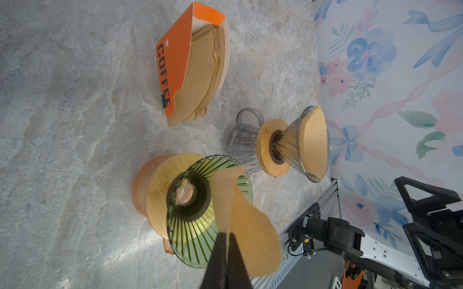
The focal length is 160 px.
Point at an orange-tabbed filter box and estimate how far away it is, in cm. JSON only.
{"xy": [200, 29], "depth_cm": 23.3}
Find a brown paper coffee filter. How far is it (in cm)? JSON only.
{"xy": [312, 130], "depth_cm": 26.8}
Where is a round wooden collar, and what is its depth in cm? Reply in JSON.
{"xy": [274, 166], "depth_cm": 29.0}
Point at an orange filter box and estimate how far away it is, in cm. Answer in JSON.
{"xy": [200, 15], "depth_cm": 20.2}
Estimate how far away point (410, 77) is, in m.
0.516
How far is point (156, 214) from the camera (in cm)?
17.5
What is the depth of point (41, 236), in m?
0.191
